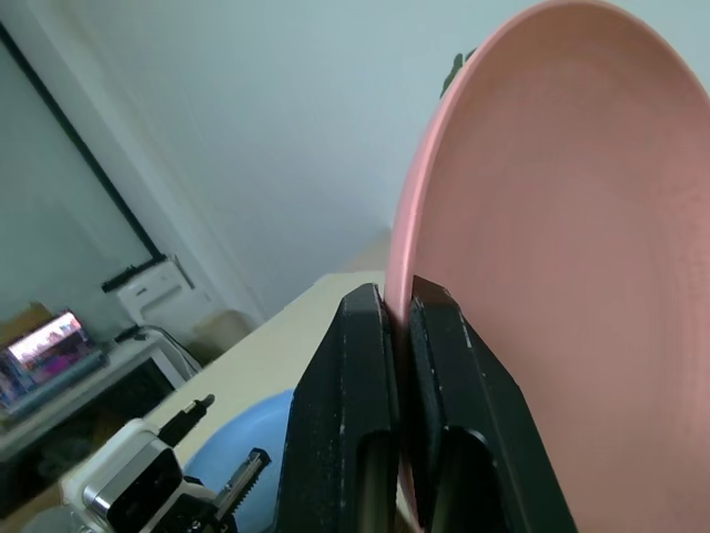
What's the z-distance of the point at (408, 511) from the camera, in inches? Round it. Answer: 3 in
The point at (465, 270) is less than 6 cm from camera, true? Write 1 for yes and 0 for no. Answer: 0
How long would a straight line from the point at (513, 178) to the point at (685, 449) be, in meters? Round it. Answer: 0.12 m
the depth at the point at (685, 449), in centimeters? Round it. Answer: 16 cm
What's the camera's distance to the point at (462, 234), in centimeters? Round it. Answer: 12 cm
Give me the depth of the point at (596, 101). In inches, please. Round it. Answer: 6 in
